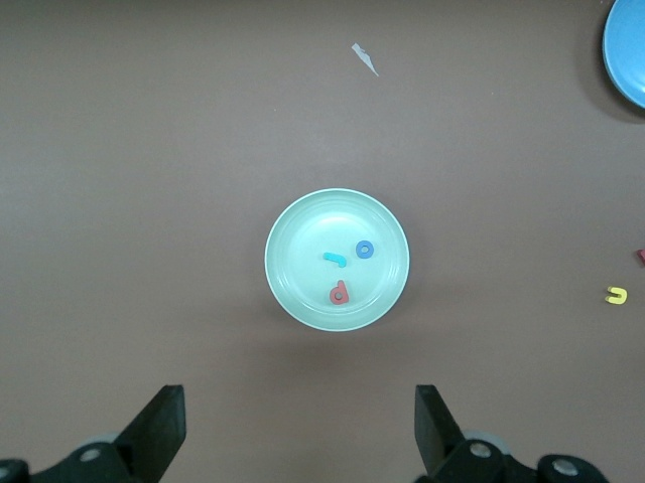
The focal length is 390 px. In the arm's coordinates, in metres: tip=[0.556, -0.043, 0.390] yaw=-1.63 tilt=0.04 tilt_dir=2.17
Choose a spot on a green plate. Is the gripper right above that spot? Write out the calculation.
Green plate: at (337, 240)
Where the gripper would land: (327, 258)
Gap right in the image ≈ 0.014 m
Gap up in the image ≈ 0.024 m
Image right, in the arm's axes = (cos(yaw), sin(yaw)) = (cos(-1.63), sin(-1.63)) = (-0.059, -0.998)
Image up, in the arm's axes = (-sin(yaw), cos(yaw)) = (0.998, -0.059)
Move = gap right × image right + gap up × image up = 0.014 × (-0.059, -0.998) + 0.024 × (0.998, -0.059) = (0.023, -0.015) m
Goal = tip + move = (0.556, -0.043) + (0.023, -0.015) = (0.579, -0.058) m
Length of the move = √(0.023² + (-0.015)²) = 0.027 m
Lined up (within 0.02 m)? 0.027 ≥ 0.02, so no
